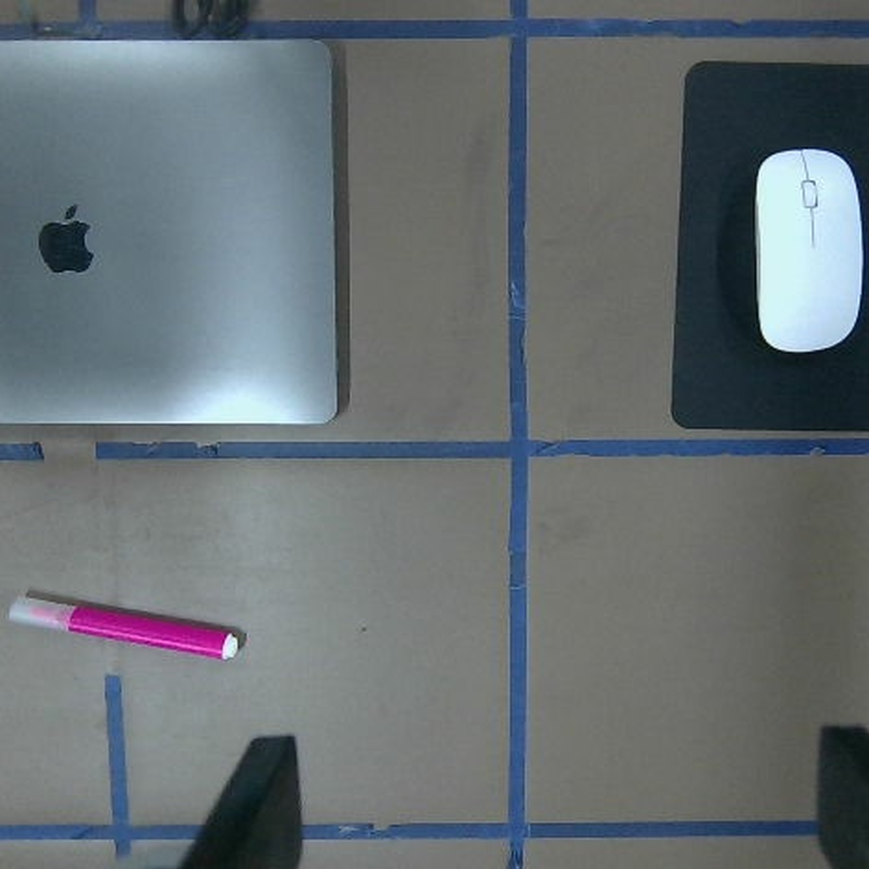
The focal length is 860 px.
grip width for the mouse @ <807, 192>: 0.058 metres.
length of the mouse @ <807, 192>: 0.111 metres.
